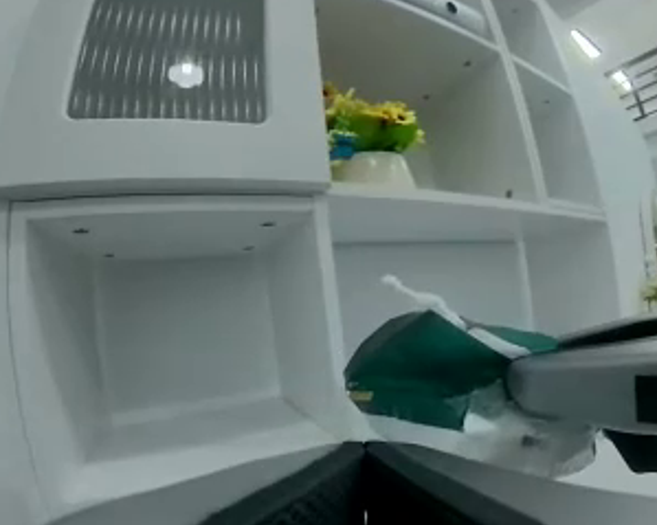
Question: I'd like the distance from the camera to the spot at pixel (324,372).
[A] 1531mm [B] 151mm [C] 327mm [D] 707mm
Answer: C

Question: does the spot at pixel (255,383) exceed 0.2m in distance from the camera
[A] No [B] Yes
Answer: B

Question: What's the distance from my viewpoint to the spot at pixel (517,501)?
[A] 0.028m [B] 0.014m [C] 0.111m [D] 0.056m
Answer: D

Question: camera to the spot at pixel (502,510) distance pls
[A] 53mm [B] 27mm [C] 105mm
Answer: A

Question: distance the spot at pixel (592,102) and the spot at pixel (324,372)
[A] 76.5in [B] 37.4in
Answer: A

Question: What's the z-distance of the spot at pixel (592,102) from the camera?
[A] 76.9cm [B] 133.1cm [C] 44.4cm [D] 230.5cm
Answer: B

